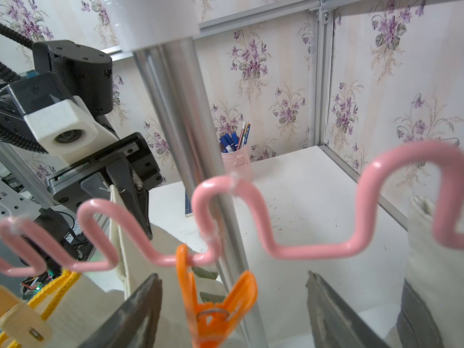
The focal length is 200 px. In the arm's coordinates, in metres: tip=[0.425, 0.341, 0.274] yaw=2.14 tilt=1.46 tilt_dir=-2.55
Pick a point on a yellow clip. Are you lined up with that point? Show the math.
Yellow clip: at (14, 317)
Where the gripper would land if it went straight down: (231, 284)
Error right in the picture ≈ -0.143 m
Error up in the picture ≈ 0.004 m
Picture right, in the arm's axes = (cos(yaw), sin(yaw)) = (cos(2.14), sin(2.14)) = (-0.539, 0.842)
Picture up, in the arm's axes = (-sin(yaw), cos(yaw)) = (-0.842, -0.539)
Move = error right × picture right + error up × picture up = -0.143 × (-0.539, 0.842) + 0.004 × (-0.842, -0.539) = (0.074, -0.123) m
Target = tip + move = (0.425, 0.341) + (0.074, -0.123) = (0.499, 0.218) m
Distance to move = √(0.074² + (-0.123)²) = 0.144 m
Lined up (within 0.02 m)? 0.144 ≥ 0.02, so no
